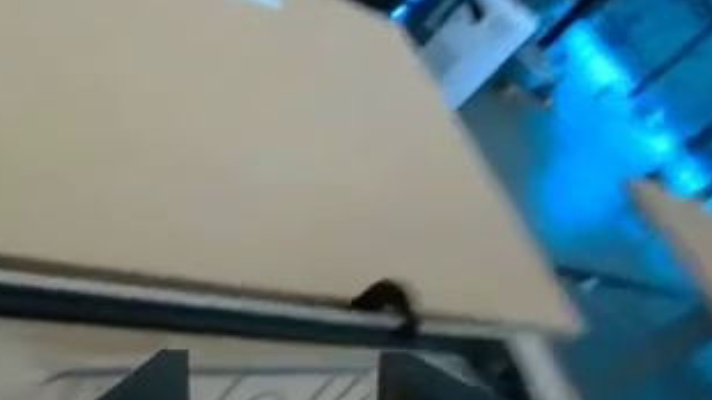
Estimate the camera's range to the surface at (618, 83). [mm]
5010
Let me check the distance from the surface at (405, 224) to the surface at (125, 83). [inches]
16.5
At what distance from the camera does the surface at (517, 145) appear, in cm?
388.7
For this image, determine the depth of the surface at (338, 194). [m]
0.973
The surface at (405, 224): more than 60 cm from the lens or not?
Yes
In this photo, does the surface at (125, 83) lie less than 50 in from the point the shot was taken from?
Yes
